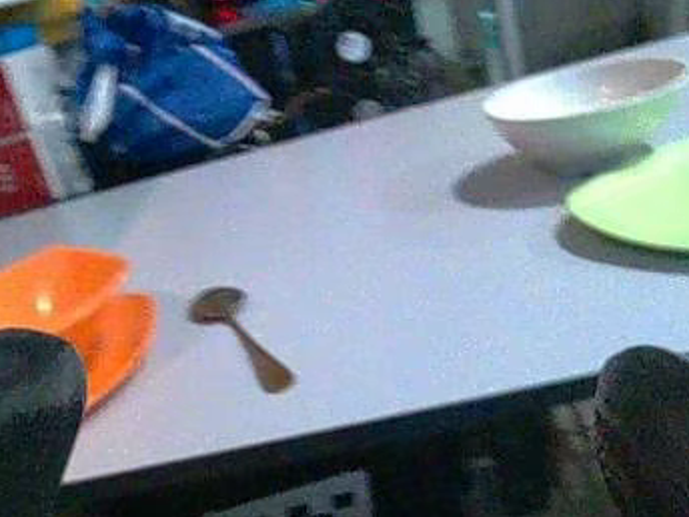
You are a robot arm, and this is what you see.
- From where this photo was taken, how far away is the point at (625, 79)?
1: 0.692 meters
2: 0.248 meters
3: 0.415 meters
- 1: 0.692 meters
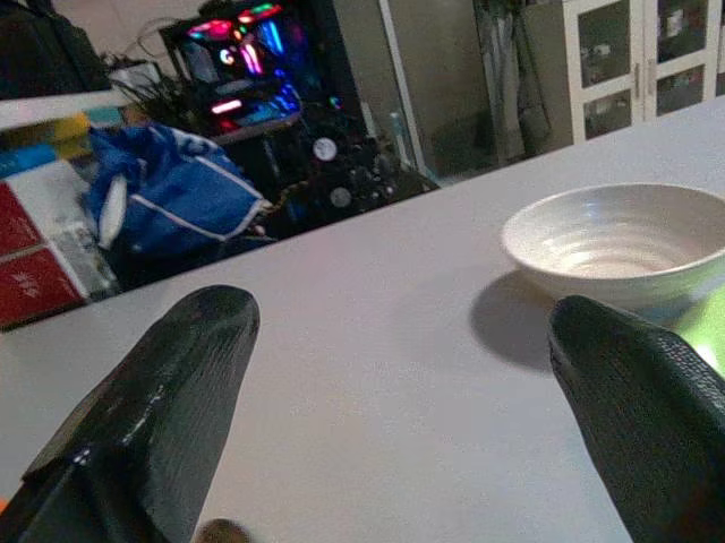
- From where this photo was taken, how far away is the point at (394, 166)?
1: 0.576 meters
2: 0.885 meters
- 2: 0.885 meters
